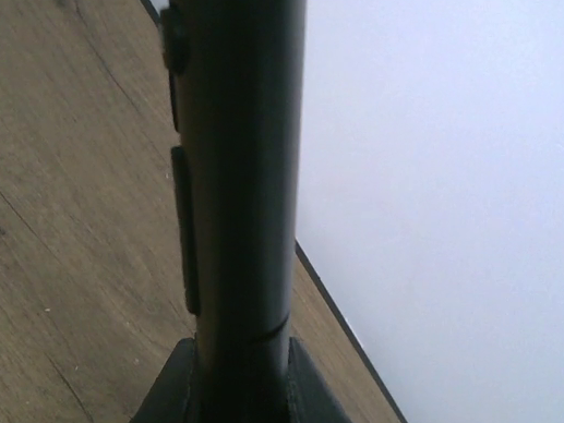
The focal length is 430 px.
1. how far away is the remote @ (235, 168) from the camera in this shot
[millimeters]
51 millimeters.
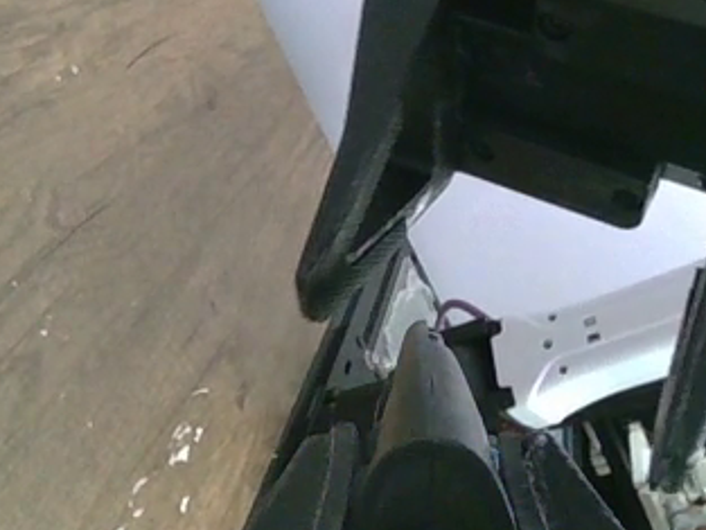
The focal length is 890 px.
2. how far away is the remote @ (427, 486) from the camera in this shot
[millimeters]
78 millimeters.
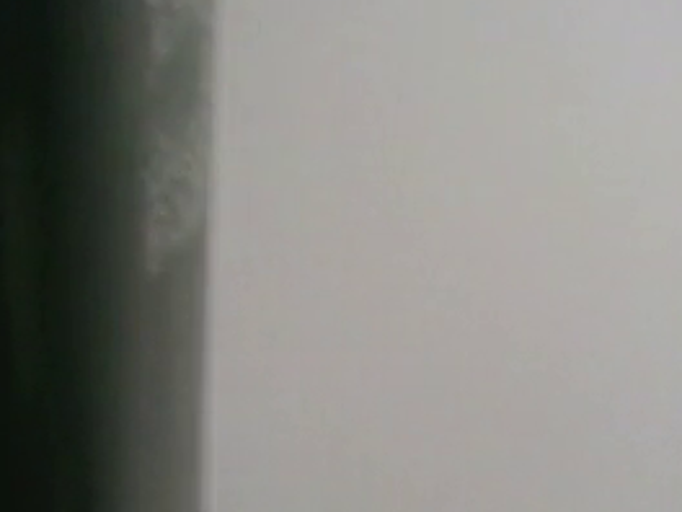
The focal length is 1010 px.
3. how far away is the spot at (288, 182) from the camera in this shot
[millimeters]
425 millimeters.
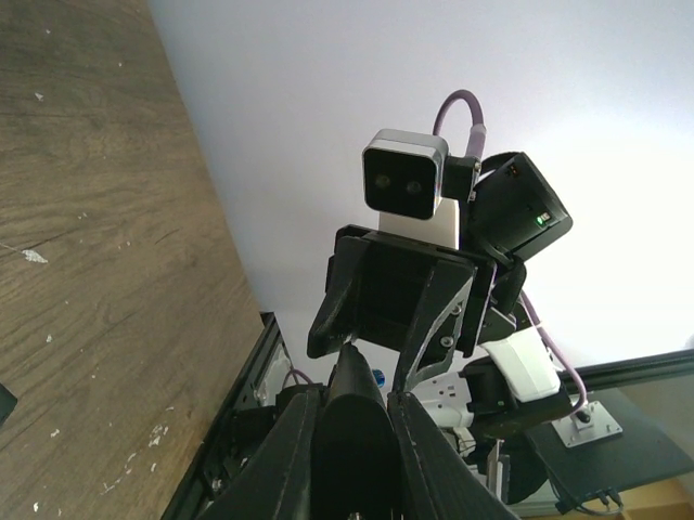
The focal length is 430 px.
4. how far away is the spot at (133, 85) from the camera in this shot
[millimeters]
571 millimeters.
